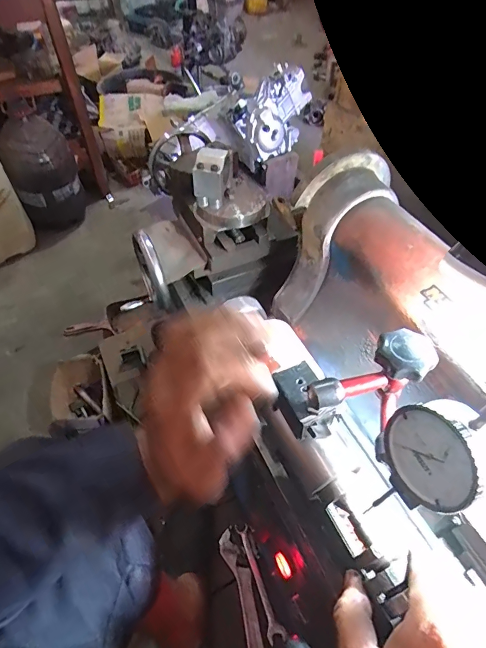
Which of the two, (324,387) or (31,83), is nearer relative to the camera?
(324,387)

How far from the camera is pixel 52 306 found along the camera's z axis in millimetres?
1443

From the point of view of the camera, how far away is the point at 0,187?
135.1cm

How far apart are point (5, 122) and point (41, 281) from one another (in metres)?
0.546

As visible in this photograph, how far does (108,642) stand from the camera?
350 mm

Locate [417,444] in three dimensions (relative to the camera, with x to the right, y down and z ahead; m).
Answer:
(0.097, 0.067, 0.217)

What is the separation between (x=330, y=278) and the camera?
512 mm

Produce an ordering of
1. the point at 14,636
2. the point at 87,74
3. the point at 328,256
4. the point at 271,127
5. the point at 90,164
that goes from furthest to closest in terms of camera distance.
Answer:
the point at 87,74 > the point at 90,164 > the point at 271,127 > the point at 328,256 > the point at 14,636

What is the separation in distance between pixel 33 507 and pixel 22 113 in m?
1.493

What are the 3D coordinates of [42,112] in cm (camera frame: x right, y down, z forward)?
(-77.4, -82.0, 151.4)

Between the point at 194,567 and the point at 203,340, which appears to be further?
the point at 194,567

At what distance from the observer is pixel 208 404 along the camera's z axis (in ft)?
0.804

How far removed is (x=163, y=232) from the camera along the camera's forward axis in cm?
66.2

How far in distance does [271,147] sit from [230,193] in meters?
1.163

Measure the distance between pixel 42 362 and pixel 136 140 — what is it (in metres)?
1.216

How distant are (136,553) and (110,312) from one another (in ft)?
2.698

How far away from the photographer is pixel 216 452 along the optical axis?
248 millimetres

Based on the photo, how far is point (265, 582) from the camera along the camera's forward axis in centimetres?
74.0

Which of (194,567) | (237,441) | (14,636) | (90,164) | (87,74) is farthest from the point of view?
(87,74)

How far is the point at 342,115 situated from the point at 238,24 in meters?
1.600

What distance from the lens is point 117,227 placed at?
178.9cm

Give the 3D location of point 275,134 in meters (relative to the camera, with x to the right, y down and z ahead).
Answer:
(0.130, -0.766, 1.582)
